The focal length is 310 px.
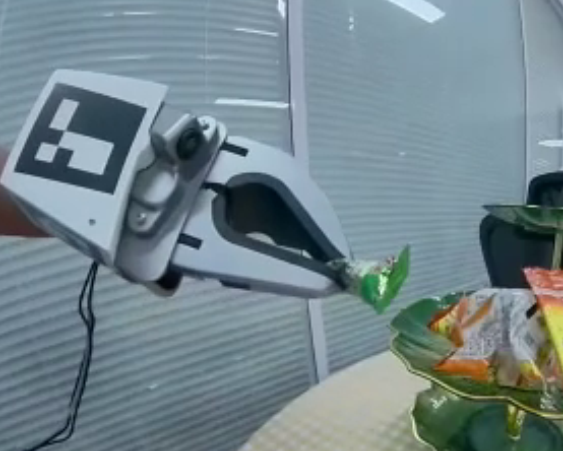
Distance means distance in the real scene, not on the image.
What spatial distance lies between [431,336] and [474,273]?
98.7cm

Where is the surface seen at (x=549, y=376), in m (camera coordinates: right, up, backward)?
(0.123, -0.063, -0.093)

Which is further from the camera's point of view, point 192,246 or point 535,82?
point 535,82

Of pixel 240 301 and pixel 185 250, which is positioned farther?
pixel 240 301

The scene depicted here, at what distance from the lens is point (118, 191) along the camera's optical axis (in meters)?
0.15

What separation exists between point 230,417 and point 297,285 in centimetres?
58.5

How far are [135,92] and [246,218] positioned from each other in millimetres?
101

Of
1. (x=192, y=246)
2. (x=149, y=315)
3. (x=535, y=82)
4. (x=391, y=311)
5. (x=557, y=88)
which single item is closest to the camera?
(x=192, y=246)

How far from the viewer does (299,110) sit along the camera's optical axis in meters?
0.69

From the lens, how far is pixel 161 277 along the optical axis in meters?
0.17

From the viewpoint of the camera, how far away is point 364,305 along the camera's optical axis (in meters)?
0.76

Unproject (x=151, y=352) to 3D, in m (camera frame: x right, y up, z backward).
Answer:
(-0.256, -0.219, -0.555)

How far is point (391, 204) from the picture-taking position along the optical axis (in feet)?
2.61

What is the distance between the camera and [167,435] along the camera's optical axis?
0.55m

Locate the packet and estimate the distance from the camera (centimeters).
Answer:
[379, 279], 13.0 centimeters

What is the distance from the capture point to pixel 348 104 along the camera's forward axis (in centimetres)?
74.1

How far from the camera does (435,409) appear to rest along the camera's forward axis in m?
0.28

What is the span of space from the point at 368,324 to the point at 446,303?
56.0cm
